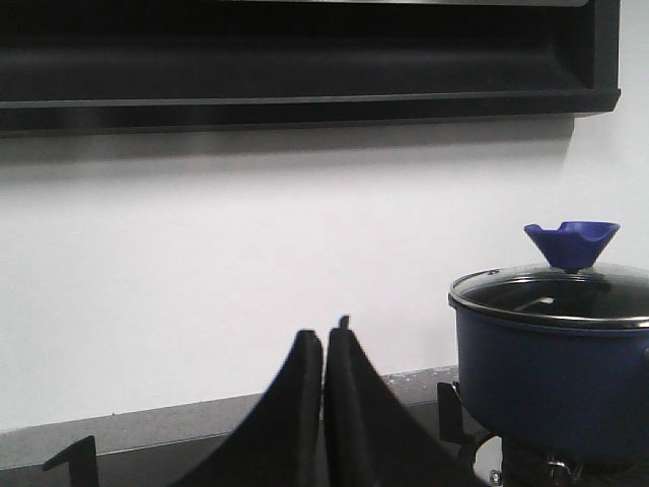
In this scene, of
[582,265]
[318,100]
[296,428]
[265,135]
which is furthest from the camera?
[265,135]

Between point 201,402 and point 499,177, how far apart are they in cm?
45.4

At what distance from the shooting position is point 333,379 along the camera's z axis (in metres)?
0.088

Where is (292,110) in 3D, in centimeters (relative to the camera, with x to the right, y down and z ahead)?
(-3.4, -11.4, 51.1)

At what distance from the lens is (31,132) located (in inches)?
18.51

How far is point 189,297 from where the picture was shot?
56.4 centimetres

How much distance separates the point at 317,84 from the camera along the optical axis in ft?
1.758

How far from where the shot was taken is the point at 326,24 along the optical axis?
0.543m

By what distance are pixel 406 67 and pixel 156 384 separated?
0.457m

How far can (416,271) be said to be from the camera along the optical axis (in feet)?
2.040

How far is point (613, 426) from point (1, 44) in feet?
1.923

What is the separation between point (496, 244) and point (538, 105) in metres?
0.177

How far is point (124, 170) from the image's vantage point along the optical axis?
0.539 metres

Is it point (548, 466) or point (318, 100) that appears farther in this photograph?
point (318, 100)

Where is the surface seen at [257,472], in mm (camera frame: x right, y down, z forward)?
(-8, 29, 58)

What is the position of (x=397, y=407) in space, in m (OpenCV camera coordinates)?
(0.011, 0.028, 0.075)

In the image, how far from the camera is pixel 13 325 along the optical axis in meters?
0.526

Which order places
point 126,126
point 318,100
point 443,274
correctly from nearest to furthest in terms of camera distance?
1. point 126,126
2. point 318,100
3. point 443,274

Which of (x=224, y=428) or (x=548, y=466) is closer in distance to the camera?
(x=548, y=466)

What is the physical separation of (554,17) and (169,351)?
60.4cm

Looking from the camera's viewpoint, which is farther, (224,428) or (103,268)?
(103,268)

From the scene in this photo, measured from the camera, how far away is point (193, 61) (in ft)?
1.688

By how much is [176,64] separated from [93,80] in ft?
0.265
